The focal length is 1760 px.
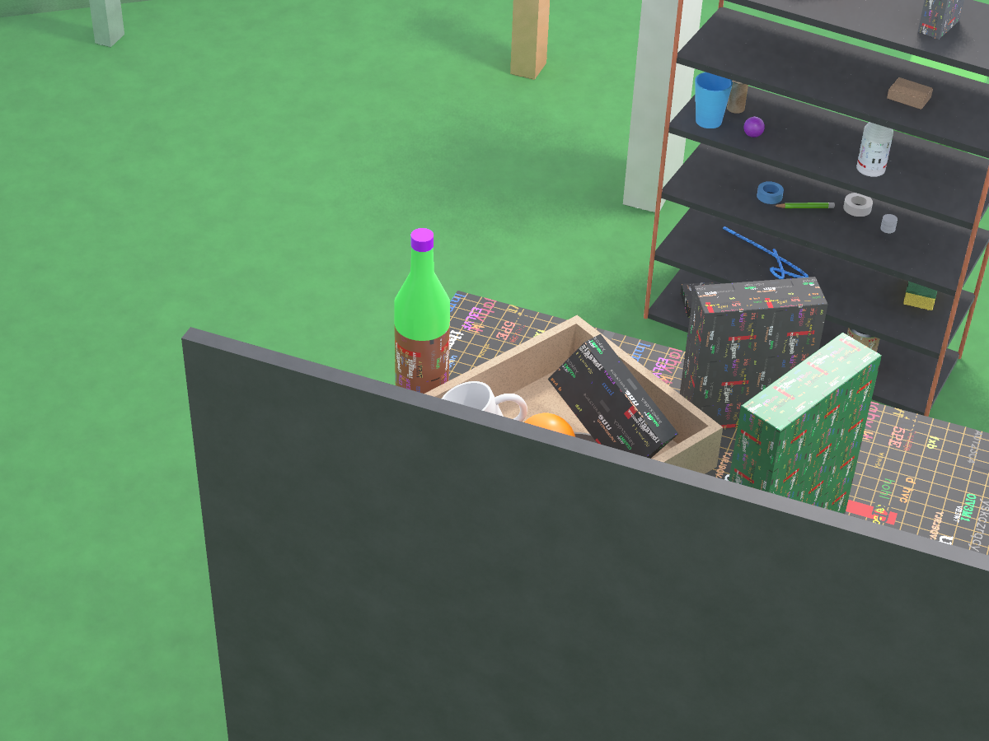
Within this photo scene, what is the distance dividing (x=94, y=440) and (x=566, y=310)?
1032 millimetres

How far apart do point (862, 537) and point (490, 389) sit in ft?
2.977

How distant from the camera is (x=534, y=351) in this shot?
2.511m

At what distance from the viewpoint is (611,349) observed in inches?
93.77

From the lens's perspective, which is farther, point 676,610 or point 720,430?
point 720,430

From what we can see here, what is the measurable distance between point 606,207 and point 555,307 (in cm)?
39.1

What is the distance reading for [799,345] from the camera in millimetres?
2405

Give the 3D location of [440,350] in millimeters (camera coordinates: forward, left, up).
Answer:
(2412, 74, 28)

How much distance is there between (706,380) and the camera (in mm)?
2422

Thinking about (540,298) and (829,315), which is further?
(540,298)

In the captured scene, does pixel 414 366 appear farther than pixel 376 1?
No

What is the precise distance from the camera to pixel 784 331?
238.3 cm

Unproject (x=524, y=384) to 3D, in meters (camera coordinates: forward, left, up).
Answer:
(2.539, -0.043, -0.020)

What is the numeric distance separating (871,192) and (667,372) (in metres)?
0.915

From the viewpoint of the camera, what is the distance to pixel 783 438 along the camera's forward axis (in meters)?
2.098

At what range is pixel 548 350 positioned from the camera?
2.532m

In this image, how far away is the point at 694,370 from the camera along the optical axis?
7.936ft
